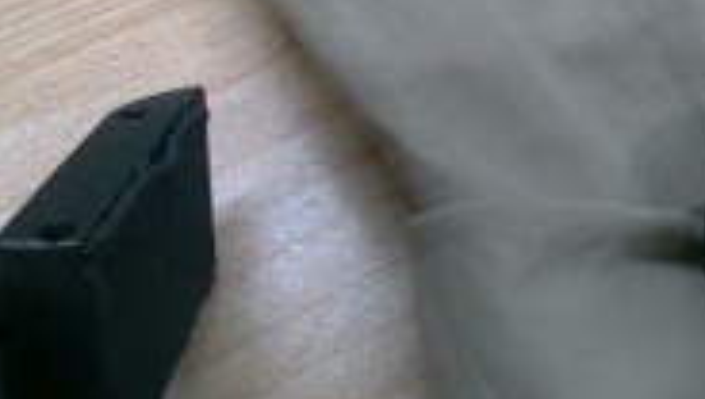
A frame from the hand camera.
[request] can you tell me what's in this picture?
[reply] a blurry close-up of a greyish-beige piece of fabric lying on a light wood-grain surface, with a black gripper part at the left edge.
[request] Identify the one closer to the camera: the spot at pixel [63, 281] or the spot at pixel [262, 289].
[reply] spot at pixel [63, 281]
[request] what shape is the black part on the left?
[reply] blocky, with flat sides
[request] distance camera the point near [641, 28]
Answer in inches.
[reply] 4.1
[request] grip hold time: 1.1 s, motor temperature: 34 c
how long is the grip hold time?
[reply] the grip hold time is 1.1 s.
[request] Which lies at the greater depth: the spot at pixel [74, 331] or the spot at pixel [492, 97]?
[reply] spot at pixel [492, 97]
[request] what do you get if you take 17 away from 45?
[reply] 28
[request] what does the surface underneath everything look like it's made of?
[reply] light wood, or something wood-look
[request] How far is the point near [641, 28] away from the spot at pixel [170, 120]? Answer in inches.
[reply] 2.4
